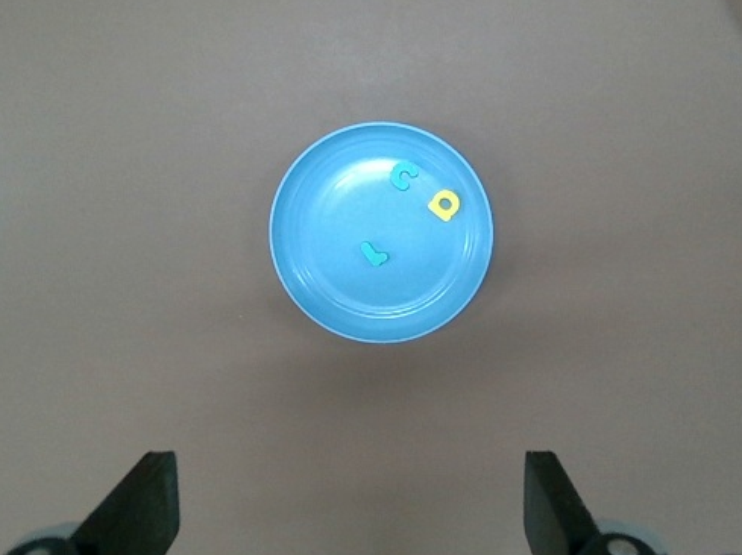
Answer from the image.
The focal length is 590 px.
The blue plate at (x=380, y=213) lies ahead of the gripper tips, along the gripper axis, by 15 inches.
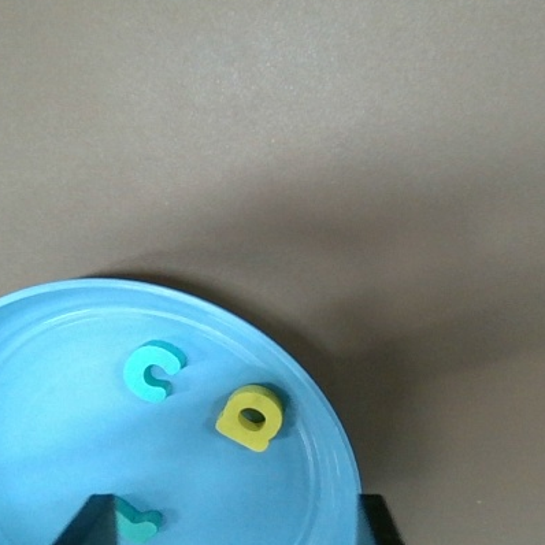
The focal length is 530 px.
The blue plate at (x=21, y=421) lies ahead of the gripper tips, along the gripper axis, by 3 inches.
